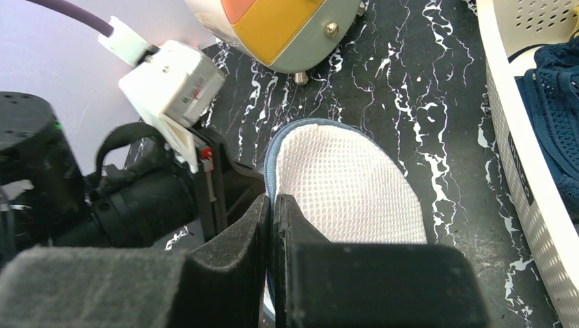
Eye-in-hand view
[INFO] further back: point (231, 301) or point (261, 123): point (261, 123)
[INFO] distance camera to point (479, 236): 30.4 cm
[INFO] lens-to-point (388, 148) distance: 39.4 cm
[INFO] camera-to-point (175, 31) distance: 74.9 cm
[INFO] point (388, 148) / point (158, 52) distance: 30.6 cm
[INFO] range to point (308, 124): 19.1 cm
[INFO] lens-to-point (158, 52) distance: 17.7 cm
